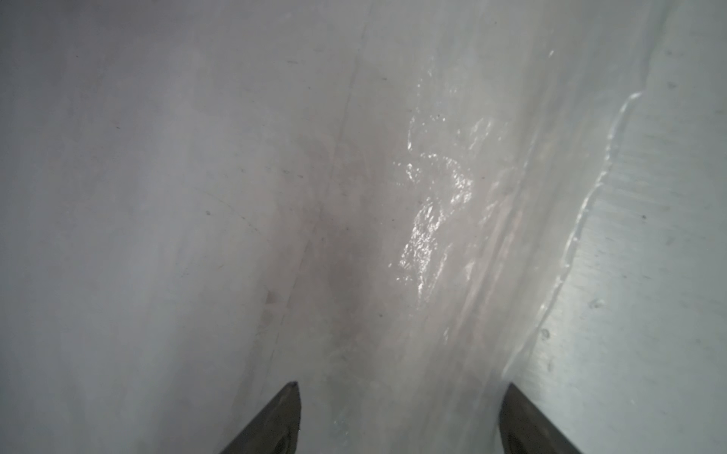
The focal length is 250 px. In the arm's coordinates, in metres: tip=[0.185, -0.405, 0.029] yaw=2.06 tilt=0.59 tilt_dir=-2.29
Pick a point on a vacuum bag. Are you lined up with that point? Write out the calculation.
Vacuum bag: pixel (432, 204)
Going straight down, the gripper lands at: (383, 361)
Offset right in the image ≈ 0.023 m
Offset up in the image ≈ 0.062 m
Image right, in the arm's axes = (cos(yaw), sin(yaw)) = (cos(2.06), sin(2.06)) = (-0.470, 0.883)
Image up, in the arm's axes = (-sin(yaw), cos(yaw)) = (-0.883, -0.470)
Move = offset right × image right + offset up × image up = 0.023 × (-0.470, 0.883) + 0.062 × (-0.883, -0.470) = (-0.066, -0.009) m
New position = tip + move = (0.185, -0.405) + (-0.066, -0.009) = (0.119, -0.414) m
Distance to move = √((-0.066)² + (-0.009)²) = 0.067 m
Lined up (within 0.02 m)? 0.067 ≥ 0.02, so no
